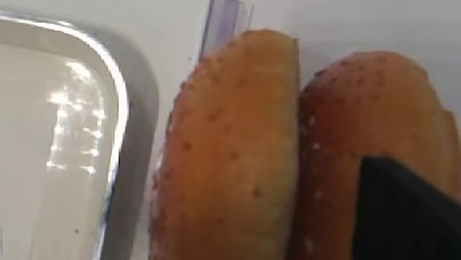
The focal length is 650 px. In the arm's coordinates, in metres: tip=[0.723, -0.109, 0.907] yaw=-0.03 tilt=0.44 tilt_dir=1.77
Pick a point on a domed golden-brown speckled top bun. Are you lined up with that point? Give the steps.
Domed golden-brown speckled top bun: at (228, 174)
Where the gripper would land: (180, 189)
Error right in the image ≈ 0.010 m
Error up in the image ≈ 0.004 m
Image right, in the arm's axes = (cos(yaw), sin(yaw)) = (cos(-0.03), sin(-0.03)) = (1.000, -0.030)
Image up, in the arm's axes = (-sin(yaw), cos(yaw)) = (0.030, 1.000)
Move = error right · image right + error up · image up = 0.010 · (1.000, -0.030) + 0.004 · (0.030, 1.000) = (0.010, 0.004) m
Goal = tip + move = (0.723, -0.109) + (0.010, 0.004) = (0.733, -0.105) m
Distance to move = √(0.010² + 0.004²) = 0.011 m
Lined up (within 0.02 m)? 0.011 < 0.02, so yes
